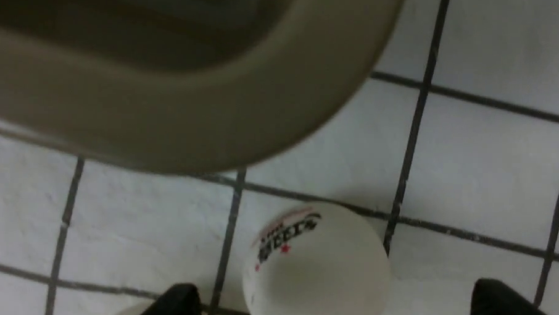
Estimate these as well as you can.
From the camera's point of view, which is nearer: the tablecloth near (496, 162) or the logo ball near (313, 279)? The logo ball
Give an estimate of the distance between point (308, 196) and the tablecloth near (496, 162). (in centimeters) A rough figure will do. 6 cm
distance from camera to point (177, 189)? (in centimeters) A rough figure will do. 17 cm
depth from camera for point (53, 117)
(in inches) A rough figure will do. 3 in
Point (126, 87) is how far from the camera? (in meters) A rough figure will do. 0.08 m
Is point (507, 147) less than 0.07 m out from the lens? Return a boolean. False
